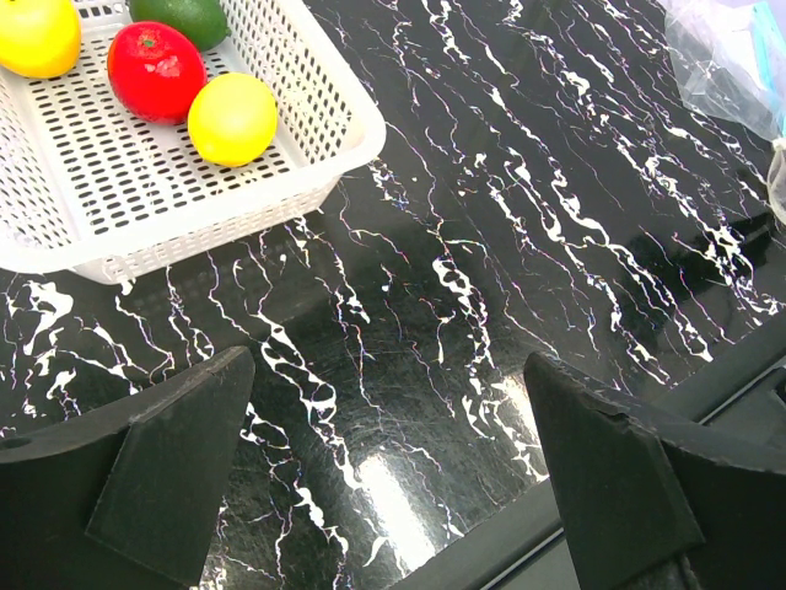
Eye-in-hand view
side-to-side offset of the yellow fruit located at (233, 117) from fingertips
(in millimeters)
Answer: 127 mm to the left
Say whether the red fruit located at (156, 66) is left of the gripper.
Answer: yes
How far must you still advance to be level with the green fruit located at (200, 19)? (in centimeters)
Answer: 39.4 cm
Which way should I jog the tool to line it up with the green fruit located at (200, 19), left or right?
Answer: left
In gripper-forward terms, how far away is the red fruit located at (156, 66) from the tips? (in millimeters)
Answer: 306 mm
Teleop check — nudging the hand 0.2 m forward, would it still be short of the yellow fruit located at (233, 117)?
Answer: yes
